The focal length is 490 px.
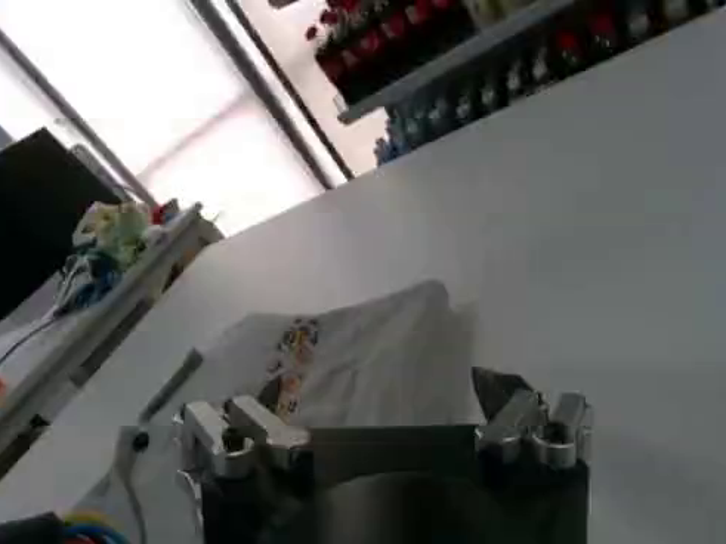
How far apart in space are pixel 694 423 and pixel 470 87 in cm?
135.1

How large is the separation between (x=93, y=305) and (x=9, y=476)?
0.622 meters

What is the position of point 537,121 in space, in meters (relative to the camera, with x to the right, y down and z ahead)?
(0.162, -0.139, 0.455)

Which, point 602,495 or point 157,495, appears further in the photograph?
point 157,495

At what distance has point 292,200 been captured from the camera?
8.742ft

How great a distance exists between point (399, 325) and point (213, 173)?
262.3 centimetres

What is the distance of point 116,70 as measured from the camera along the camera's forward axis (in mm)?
2475

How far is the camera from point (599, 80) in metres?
0.442

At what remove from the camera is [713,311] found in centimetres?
20.7

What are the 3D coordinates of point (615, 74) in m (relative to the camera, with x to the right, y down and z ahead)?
(0.222, -0.173, 0.429)

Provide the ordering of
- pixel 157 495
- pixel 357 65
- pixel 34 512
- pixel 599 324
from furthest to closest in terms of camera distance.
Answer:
pixel 357 65, pixel 34 512, pixel 157 495, pixel 599 324

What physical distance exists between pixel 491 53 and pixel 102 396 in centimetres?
129.3

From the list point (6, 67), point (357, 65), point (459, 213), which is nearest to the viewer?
point (459, 213)

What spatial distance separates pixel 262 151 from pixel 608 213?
7.798 feet

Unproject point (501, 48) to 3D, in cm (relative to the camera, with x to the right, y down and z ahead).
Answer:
(38.5, -62.0, 136.1)

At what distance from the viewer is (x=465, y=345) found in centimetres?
28.4

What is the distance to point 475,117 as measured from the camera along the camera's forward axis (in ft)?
4.297

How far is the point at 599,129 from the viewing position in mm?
377

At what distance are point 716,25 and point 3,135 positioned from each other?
12.397 feet

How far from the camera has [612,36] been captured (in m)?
1.082

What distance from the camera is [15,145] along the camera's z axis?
140.3 cm

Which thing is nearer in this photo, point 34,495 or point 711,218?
point 711,218

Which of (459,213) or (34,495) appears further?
(34,495)
